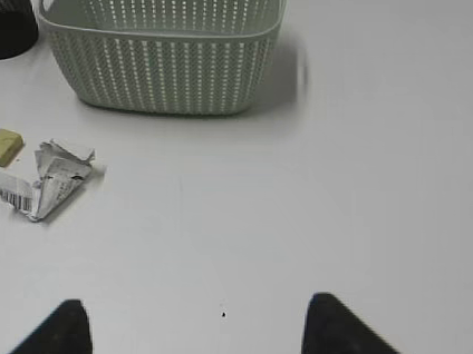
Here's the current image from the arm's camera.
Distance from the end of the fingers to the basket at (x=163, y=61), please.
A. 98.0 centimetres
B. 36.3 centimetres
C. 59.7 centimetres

B. 36.3 centimetres

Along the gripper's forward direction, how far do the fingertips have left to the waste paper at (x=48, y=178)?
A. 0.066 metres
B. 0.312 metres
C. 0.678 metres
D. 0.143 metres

B. 0.312 metres

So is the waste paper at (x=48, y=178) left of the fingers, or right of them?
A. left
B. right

A. left

